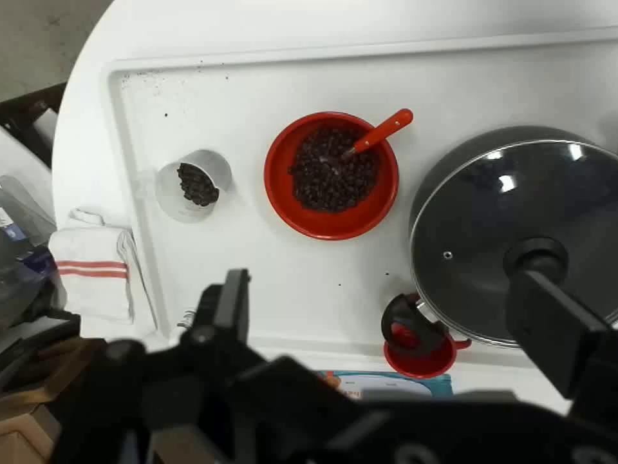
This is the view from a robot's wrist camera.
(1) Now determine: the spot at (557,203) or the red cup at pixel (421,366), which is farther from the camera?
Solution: red cup at pixel (421,366)
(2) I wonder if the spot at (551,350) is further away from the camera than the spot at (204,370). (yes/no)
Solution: yes
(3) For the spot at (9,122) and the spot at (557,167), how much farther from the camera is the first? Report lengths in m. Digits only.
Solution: 0.46
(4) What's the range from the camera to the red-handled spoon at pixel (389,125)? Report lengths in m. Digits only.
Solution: 0.51
